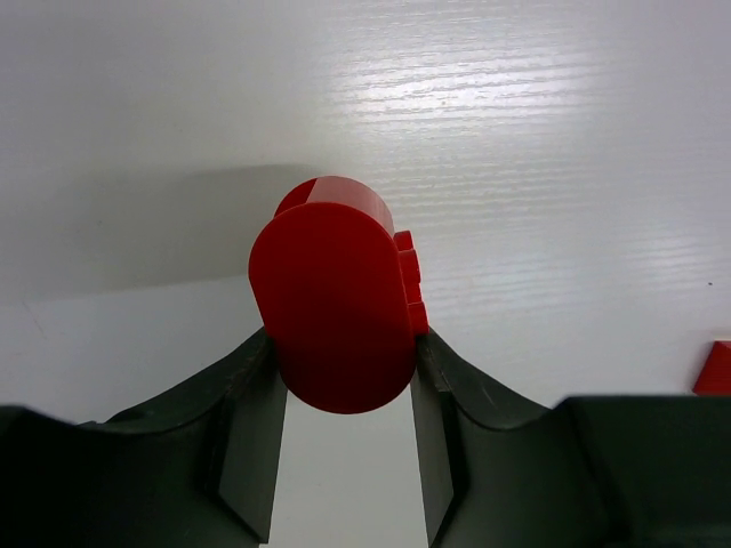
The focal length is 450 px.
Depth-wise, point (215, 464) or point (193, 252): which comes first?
point (215, 464)
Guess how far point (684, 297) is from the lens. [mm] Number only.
212
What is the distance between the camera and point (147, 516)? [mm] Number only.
58
